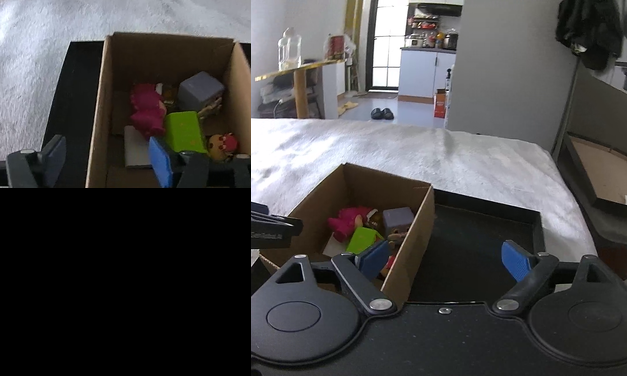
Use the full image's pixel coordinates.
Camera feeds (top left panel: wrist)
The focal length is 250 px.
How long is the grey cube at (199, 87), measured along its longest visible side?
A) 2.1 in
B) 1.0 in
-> A
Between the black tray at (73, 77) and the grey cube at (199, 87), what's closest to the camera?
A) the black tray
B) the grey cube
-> B
